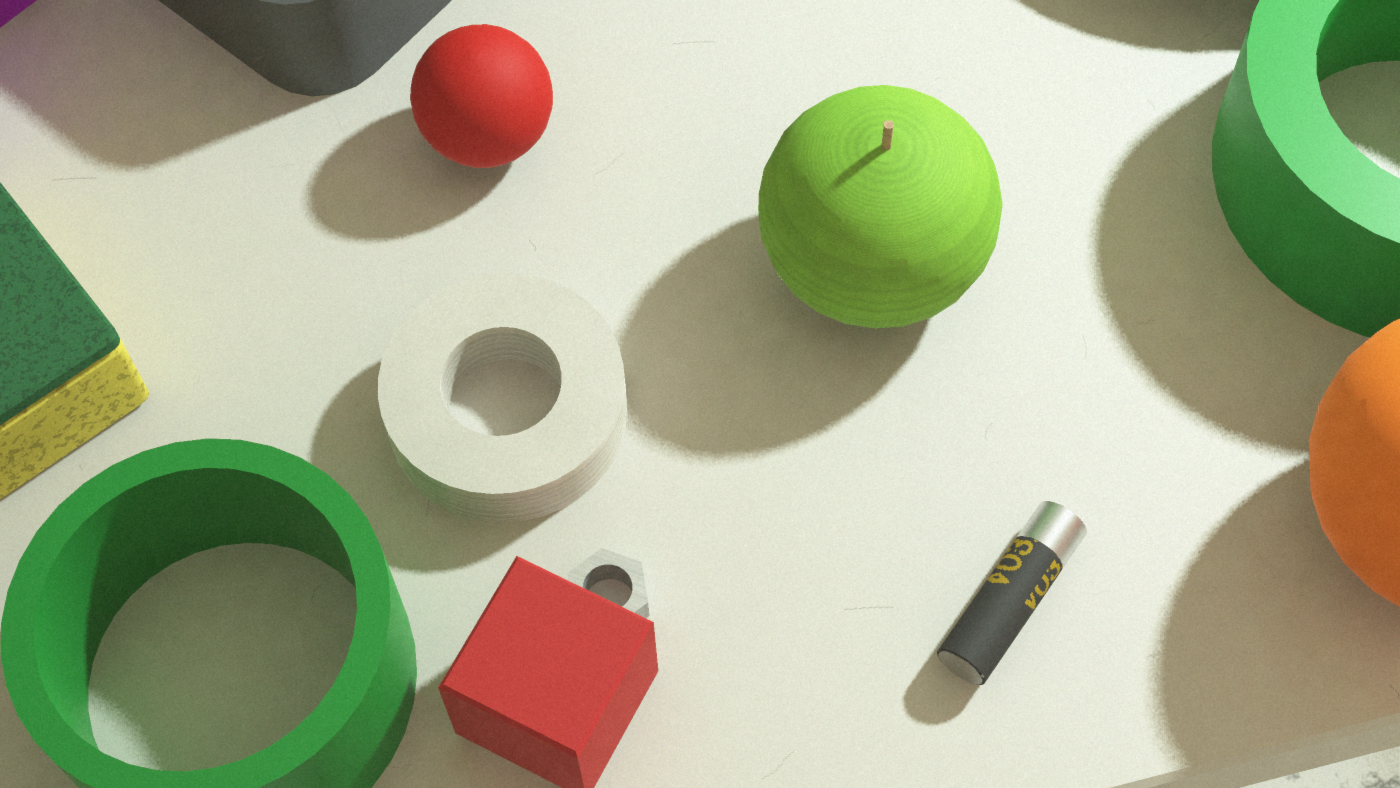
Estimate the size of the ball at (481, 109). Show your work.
Physical size ≈ 3.9 cm
Edge pixels: (481, 24), (481, 167)
Size in pixels = 167 - 24 = 143 px
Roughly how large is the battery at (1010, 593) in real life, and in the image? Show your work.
Physical size ≈ 5.2 cm
Edge pixels: (955, 674), (1068, 509)
Size in pixels = √((1068 - 955)² + (674 - 509)²) = 200 px
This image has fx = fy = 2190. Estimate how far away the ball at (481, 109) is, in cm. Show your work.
Depth = focal length × physical size / size in pixels = 2190 × 3.9 / 143 = 59.7 cm
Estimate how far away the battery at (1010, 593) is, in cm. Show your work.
Depth = focal length × physical size / size in pixels = 2190 × 5.2 / 200 = 56.9 cm
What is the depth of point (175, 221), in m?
0.621
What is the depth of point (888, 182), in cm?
55.5
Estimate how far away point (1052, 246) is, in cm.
61.3
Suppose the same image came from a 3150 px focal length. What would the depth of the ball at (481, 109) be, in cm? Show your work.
Depth = focal length × physical size / size in pixels = 3150 × 3.9 / 143 = 85.9 cm
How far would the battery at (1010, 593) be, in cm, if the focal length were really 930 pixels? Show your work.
Depth = focal length × physical size / size in pixels = 930 × 5.2 / 200 = 24.2 cm
